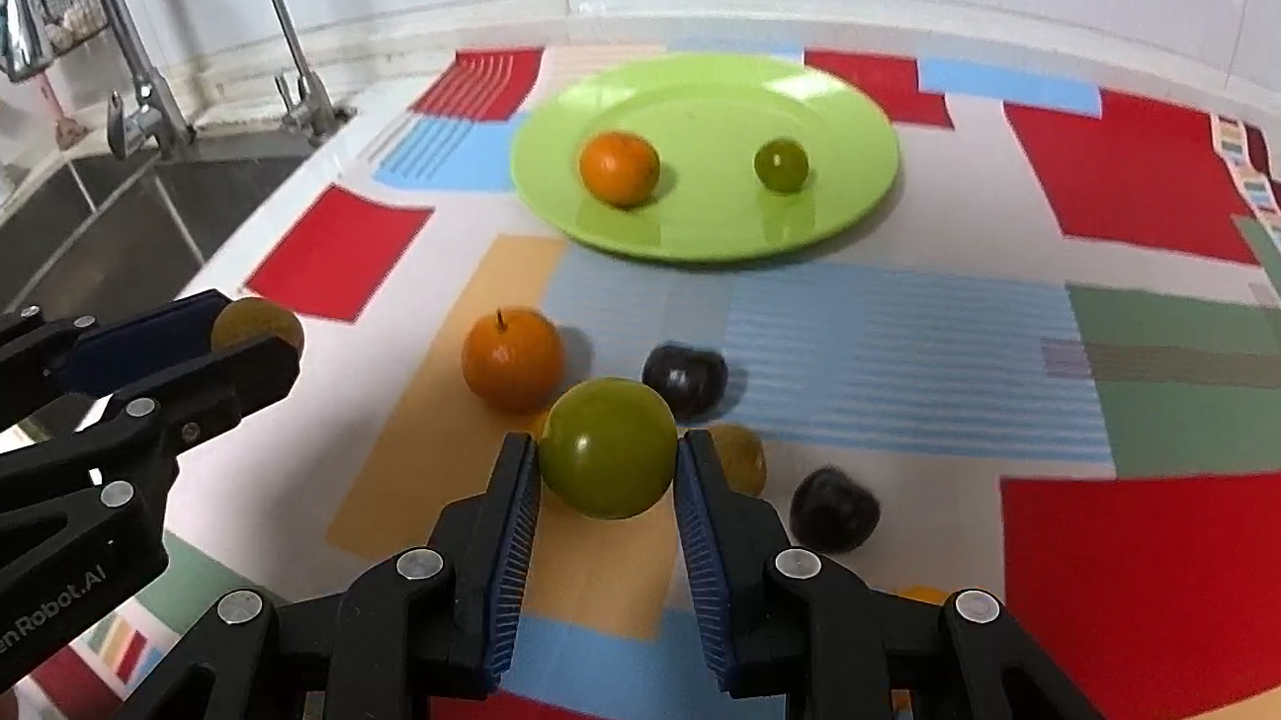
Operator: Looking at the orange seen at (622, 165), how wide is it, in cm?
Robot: Maybe 4.0 cm.
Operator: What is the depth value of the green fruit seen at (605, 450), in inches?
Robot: Looks like 4.3 in.
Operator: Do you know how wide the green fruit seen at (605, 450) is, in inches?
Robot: roughly 1.0 in
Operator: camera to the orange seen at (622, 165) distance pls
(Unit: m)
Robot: Around 0.293 m.
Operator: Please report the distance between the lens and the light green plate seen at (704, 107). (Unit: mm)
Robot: Its depth is about 379 mm.
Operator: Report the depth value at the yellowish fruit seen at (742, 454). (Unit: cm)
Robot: 18.2 cm from the camera.
